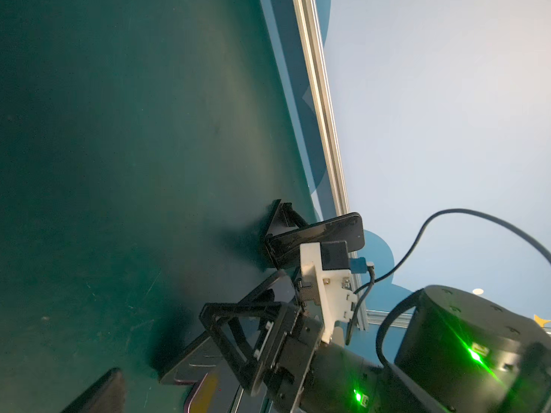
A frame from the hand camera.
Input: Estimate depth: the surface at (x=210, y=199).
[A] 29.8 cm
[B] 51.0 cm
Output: [A]
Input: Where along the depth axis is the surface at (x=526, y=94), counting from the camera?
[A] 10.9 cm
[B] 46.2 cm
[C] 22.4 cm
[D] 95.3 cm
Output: [B]
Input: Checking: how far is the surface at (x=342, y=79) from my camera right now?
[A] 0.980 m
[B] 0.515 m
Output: [B]
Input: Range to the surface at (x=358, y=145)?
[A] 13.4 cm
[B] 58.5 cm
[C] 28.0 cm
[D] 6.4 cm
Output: [B]
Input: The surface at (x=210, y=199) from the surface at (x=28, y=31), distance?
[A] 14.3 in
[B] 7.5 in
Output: [B]
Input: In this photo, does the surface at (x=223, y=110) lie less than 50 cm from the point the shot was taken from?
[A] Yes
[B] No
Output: [A]
